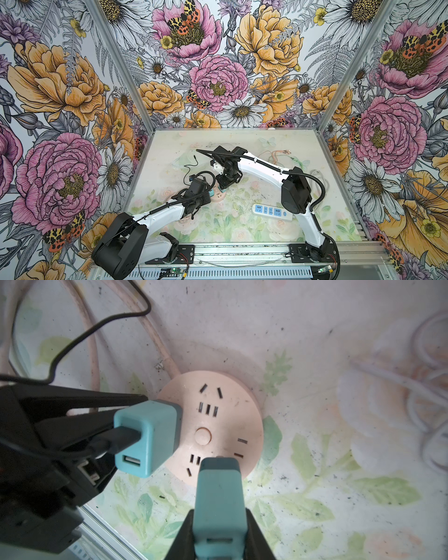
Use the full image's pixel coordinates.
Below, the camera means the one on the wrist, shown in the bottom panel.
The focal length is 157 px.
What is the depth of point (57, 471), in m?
0.080
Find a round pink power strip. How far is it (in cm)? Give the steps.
Location: (230, 420)
Edge pixels: (181, 430), (261, 419)
Size in the image = √((261 − 181)² + (430 − 419)²) = 81 px
Physical size ≈ 6.7 cm
Depth = focal length × physical size / size in the image = 157 × 6.7 / 81 = 13.0 cm
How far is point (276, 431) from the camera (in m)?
0.148
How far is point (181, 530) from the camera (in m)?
0.076
